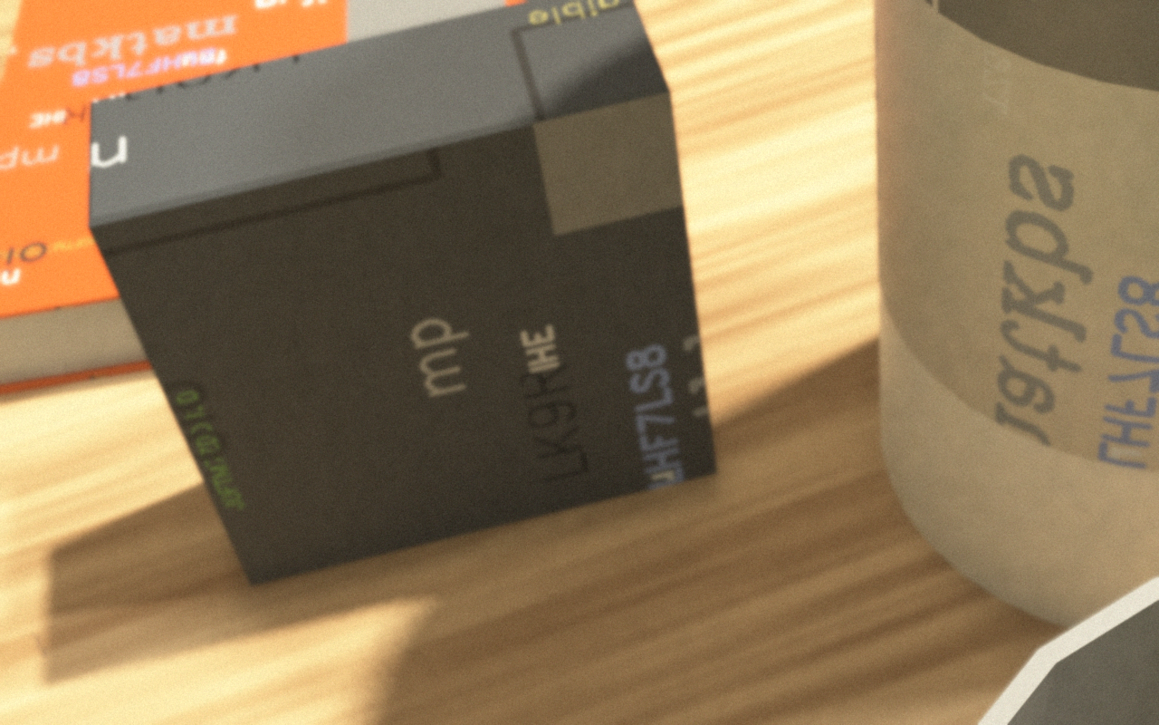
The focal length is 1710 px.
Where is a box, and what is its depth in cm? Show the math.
Location: (413, 279)
Edge pixels: (143, 349), (686, 225)
Size in the image = sqrt((686 - 143)**2 + (349 - 225)**2) = 557 px
True size ~ 8.2 cm
Distance = focal length * true size / size in the image = 1710 * 8.2 / 557 = 25.2 cm
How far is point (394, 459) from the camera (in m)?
0.276
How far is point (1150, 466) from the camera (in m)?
0.232
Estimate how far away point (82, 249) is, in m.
0.330
